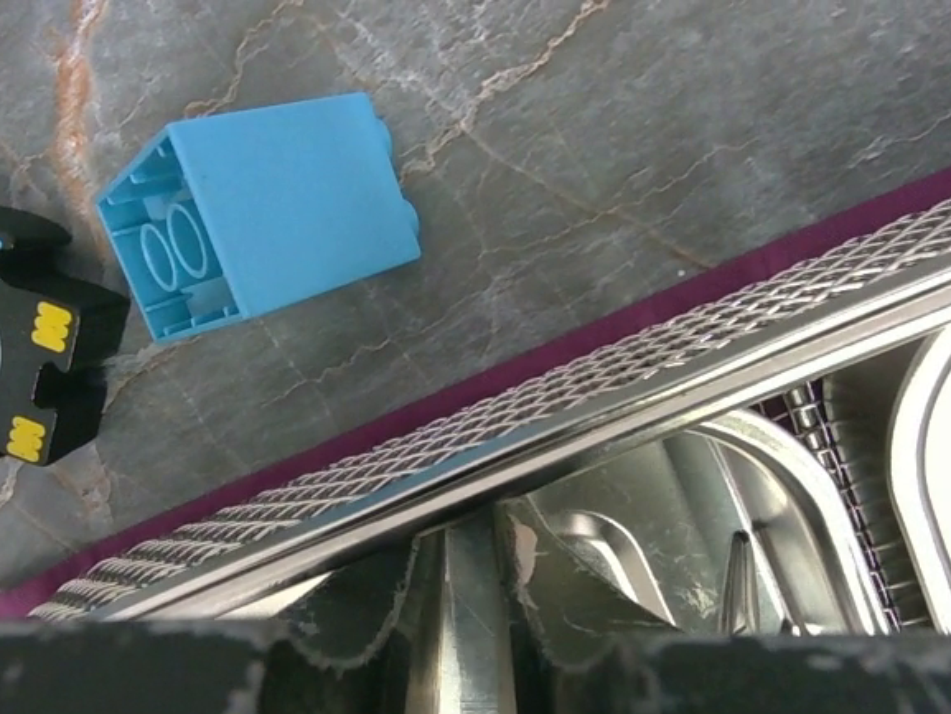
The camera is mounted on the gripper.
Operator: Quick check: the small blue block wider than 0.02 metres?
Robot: Yes.
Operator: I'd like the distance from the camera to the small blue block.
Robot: Approximately 0.115 metres.
